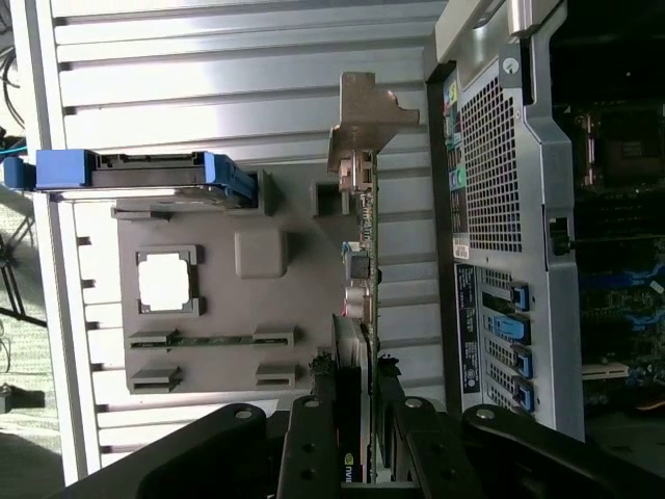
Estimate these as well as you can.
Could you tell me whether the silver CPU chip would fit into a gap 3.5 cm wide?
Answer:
No.
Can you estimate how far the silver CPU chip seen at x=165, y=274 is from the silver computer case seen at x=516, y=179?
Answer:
28.7 cm.
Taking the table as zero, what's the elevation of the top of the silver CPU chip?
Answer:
2.1 cm.
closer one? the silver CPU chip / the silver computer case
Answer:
The silver computer case.
